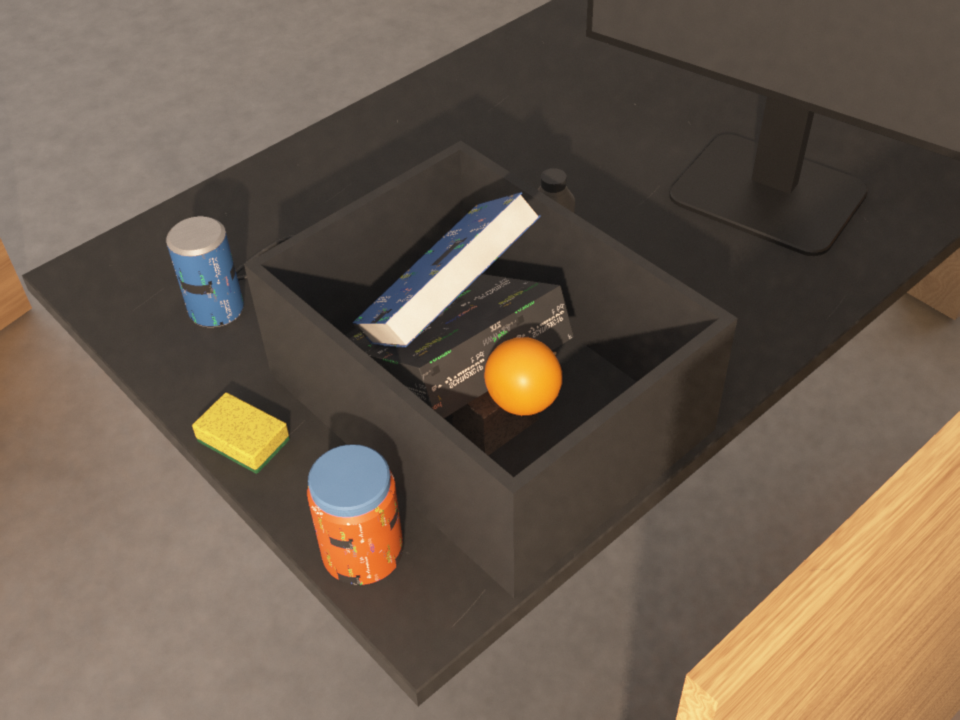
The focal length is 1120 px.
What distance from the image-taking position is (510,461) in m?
1.183

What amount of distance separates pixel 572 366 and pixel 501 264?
16.1 centimetres

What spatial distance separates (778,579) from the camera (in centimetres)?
207.5

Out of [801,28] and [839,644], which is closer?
[839,644]

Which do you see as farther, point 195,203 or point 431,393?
point 195,203

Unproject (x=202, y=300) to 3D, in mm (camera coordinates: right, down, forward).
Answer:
(-320, -69, 1295)

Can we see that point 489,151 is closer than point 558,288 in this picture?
No

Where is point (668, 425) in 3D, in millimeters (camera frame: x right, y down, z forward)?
(186, 65, 1109)

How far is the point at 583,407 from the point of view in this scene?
1230 mm

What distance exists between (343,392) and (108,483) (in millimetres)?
1308

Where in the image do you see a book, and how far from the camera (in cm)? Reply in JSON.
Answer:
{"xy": [445, 271], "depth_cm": 105.4}

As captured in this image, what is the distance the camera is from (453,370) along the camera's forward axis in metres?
1.094

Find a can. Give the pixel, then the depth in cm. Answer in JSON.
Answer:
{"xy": [205, 271], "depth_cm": 126.4}

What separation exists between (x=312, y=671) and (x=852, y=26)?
1.370 metres

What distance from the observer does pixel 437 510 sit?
1107 millimetres

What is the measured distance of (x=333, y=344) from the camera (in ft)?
3.553

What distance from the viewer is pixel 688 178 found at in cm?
148.3

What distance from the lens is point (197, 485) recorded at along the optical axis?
225.8 centimetres

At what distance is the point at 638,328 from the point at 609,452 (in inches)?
7.85
